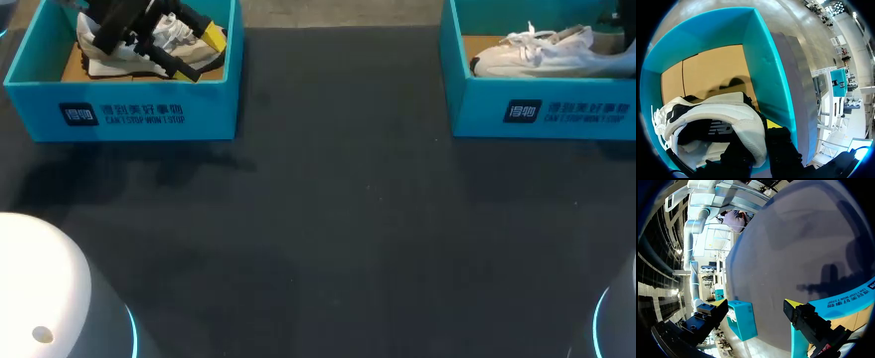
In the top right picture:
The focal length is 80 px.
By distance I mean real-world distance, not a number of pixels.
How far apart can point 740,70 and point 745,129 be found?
0.176m

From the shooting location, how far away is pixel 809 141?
33.7 cm

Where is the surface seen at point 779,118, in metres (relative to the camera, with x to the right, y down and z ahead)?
(0.032, 0.050, 0.131)

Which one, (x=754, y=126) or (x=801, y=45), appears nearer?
(x=754, y=126)

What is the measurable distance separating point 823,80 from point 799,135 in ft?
3.202

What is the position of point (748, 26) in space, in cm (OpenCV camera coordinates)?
(-3.1, -14.6, 12.9)

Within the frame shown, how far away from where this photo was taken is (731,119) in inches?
2.75

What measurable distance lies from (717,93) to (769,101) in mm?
137

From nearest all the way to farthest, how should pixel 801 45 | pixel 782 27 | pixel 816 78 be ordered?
pixel 816 78 → pixel 782 27 → pixel 801 45

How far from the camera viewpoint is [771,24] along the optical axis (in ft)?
3.990

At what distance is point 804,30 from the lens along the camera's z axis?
5.530 ft

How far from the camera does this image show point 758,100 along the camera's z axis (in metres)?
0.208

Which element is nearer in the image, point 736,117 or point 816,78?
point 736,117

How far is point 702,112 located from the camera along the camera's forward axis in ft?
0.221

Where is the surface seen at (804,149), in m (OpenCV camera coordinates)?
(0.260, 0.353, 0.322)

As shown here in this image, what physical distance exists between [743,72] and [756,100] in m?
0.089

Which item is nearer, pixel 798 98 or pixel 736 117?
pixel 736 117

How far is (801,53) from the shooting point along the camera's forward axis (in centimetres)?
32.2

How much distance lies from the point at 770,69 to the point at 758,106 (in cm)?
13.5

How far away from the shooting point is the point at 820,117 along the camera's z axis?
5.502 feet

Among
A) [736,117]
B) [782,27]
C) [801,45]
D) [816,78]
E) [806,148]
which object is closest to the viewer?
[736,117]

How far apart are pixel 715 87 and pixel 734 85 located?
0.175ft

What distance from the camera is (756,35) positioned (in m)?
0.115
